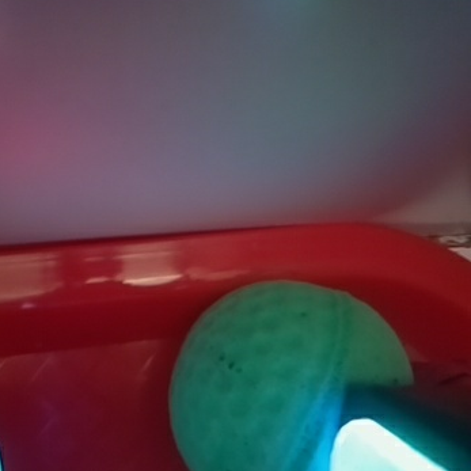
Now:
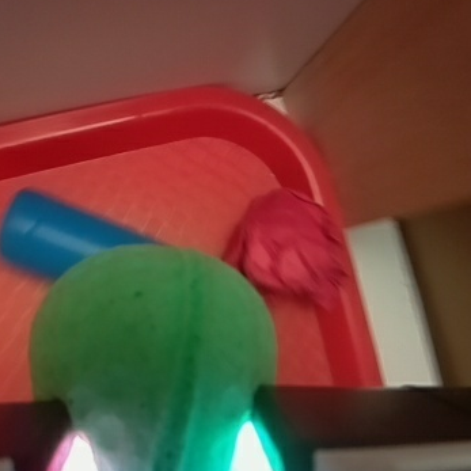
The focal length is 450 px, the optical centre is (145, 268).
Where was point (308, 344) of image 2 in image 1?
out of view
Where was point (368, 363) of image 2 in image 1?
out of view
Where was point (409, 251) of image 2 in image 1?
out of view
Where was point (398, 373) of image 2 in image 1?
out of view
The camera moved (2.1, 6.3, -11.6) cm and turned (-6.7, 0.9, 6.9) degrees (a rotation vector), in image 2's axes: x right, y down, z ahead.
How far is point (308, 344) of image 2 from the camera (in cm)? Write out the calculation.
In image 1: out of view, so can't triangulate
Estimated depth ≈ 21.7 cm
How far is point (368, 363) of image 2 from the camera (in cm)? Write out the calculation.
In image 1: out of view, so can't triangulate
Estimated depth ≈ 20.2 cm
